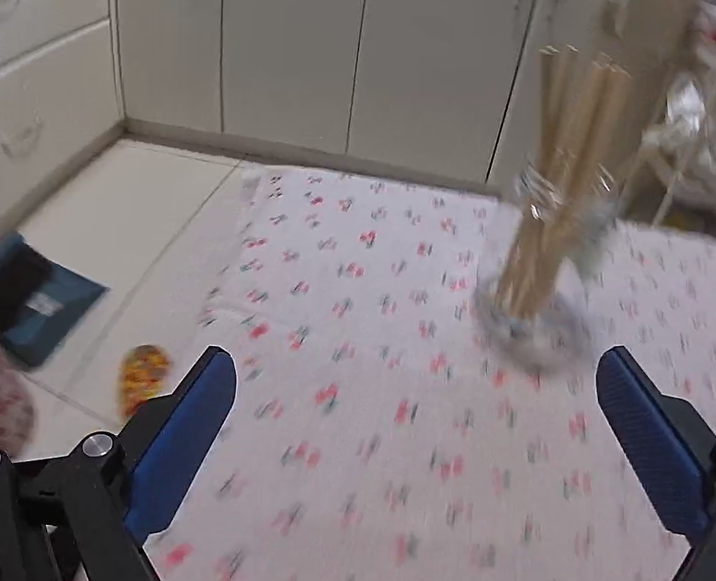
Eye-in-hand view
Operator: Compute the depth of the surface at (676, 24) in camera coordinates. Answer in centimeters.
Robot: I'd say 59.9 centimeters.
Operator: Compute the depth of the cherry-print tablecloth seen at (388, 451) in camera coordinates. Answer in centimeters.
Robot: I'd say 24.4 centimeters.
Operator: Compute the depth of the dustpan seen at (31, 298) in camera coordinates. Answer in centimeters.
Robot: I'd say 72.1 centimeters.
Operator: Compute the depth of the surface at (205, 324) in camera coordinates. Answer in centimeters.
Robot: I'd say 29.0 centimeters.
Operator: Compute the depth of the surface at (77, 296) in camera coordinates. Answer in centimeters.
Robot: I'd say 79.1 centimeters.
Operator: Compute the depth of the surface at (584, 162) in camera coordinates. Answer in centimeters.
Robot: I'd say 25.5 centimeters.
